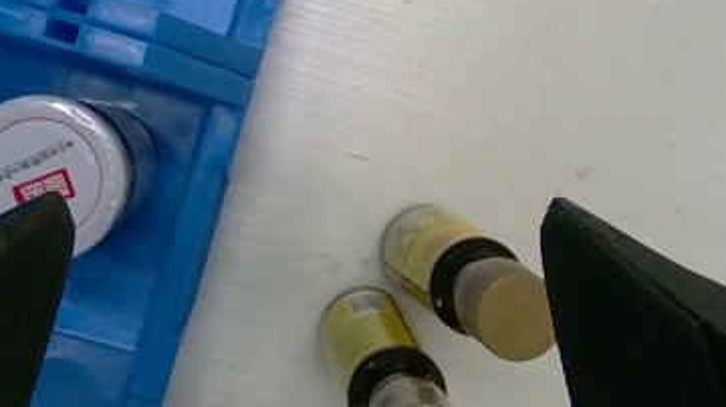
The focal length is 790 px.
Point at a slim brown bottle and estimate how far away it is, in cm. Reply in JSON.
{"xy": [438, 256], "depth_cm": 29.2}
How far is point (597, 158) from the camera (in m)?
0.401
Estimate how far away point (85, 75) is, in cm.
37.2
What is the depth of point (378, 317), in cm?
32.9
